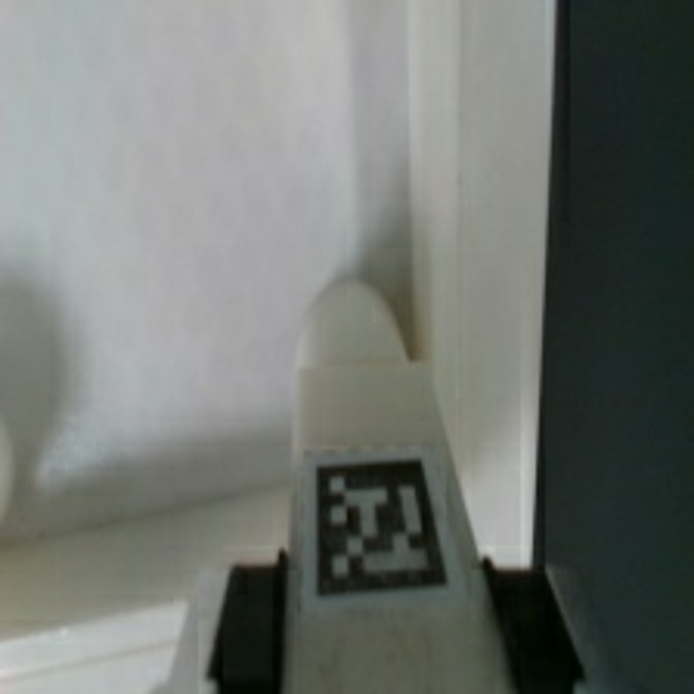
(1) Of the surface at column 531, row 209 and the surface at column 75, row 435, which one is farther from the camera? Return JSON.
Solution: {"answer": "surface at column 75, row 435"}
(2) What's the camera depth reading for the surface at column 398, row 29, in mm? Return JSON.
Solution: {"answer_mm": 127}
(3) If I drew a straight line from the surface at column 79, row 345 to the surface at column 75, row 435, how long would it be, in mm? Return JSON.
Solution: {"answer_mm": 16}
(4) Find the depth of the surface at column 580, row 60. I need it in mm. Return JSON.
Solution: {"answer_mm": 135}
